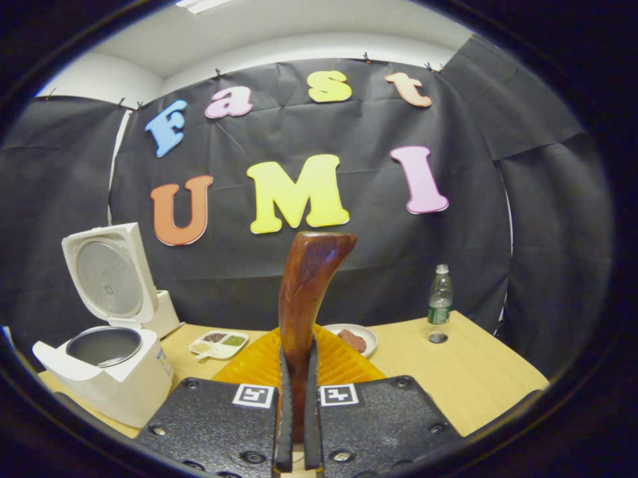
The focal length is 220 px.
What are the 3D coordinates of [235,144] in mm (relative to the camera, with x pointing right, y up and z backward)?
(-343, 464, -779)

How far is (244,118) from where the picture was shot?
30.42 inches

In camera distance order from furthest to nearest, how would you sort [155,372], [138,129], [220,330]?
[138,129], [220,330], [155,372]

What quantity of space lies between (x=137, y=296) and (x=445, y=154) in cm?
113.8

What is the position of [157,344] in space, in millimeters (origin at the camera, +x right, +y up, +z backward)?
(-312, -239, -279)

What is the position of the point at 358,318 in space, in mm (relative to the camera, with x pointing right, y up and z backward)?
(156, -341, -751)

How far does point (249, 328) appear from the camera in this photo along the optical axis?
2.455ft

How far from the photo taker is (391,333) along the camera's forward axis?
1.869 feet

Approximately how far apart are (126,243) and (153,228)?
0.582m

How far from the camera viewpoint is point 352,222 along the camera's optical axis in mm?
764

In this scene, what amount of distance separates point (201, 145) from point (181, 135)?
0.151 m

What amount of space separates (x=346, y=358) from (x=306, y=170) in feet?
2.567

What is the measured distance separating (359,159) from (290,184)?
0.291 m

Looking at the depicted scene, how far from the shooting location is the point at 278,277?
0.750 m

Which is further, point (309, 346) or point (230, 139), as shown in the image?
point (230, 139)

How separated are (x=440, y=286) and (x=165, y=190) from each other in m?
1.089

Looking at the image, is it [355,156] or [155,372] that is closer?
[155,372]

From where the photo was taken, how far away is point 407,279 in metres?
0.748

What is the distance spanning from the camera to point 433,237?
0.738 m

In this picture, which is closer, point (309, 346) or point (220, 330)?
point (309, 346)

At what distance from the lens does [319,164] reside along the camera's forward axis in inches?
30.62

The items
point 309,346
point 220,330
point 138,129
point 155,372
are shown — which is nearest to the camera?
point 309,346

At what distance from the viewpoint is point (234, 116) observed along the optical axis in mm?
769
